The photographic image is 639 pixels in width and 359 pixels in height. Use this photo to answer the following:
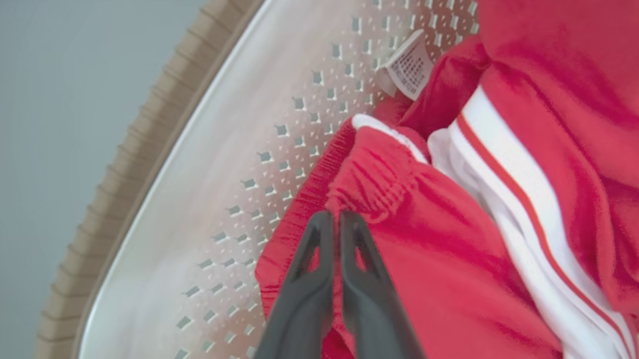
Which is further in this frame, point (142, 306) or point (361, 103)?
point (361, 103)

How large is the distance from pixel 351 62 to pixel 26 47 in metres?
0.382

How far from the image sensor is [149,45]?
13.30 inches

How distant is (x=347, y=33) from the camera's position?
0.169 meters

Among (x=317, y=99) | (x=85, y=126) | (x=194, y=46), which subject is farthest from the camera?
(x=85, y=126)

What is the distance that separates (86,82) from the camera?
358 mm

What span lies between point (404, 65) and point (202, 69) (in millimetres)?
111

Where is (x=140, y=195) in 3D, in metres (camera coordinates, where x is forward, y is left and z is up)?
(0.135, 0.063, -0.006)

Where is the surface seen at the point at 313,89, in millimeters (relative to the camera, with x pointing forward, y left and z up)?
(178, 3, 42)

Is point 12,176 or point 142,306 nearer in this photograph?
point 142,306

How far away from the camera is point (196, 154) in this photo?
5.75 inches

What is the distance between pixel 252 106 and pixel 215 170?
3.1 centimetres

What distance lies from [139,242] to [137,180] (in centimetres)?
2.7

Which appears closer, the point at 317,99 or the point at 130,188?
the point at 130,188

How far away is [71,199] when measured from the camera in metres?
0.347

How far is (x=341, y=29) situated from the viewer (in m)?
0.166

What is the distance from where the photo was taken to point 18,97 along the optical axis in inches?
15.16

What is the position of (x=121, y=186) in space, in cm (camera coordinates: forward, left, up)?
(13.0, 6.7, -0.2)

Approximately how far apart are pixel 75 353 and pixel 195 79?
0.108 m

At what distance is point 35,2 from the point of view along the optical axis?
394mm

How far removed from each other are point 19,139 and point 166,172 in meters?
0.339

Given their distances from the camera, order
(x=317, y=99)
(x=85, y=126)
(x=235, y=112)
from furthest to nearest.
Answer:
1. (x=85, y=126)
2. (x=317, y=99)
3. (x=235, y=112)

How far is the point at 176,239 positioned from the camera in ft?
0.525
